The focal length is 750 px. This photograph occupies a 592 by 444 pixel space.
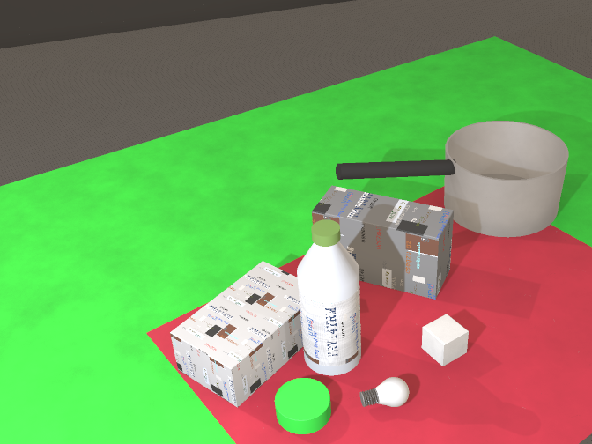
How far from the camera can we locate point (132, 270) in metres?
1.043

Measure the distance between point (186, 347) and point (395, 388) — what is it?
9.24 inches

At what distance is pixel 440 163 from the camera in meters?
1.033

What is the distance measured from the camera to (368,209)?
952 mm

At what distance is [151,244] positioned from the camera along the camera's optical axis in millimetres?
1089

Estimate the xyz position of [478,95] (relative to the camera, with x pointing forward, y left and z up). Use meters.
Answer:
(1.405, -0.345, 0.238)

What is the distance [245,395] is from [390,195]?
445mm

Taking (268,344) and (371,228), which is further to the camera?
(371,228)

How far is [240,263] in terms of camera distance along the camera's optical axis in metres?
1.038

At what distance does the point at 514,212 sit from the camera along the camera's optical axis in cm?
101.9

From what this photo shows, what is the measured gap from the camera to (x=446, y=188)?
108.8 centimetres

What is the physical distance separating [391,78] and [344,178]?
557 mm

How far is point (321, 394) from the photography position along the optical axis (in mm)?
806

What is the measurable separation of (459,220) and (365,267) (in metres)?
0.188

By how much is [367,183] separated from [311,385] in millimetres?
447

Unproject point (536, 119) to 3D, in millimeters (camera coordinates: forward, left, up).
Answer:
(1316, -425, 182)

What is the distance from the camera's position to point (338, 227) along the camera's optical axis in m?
0.776

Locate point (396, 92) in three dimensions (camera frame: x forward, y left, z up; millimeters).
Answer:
(1440, -195, 251)

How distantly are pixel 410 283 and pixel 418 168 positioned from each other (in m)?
0.167

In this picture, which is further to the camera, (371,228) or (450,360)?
(371,228)
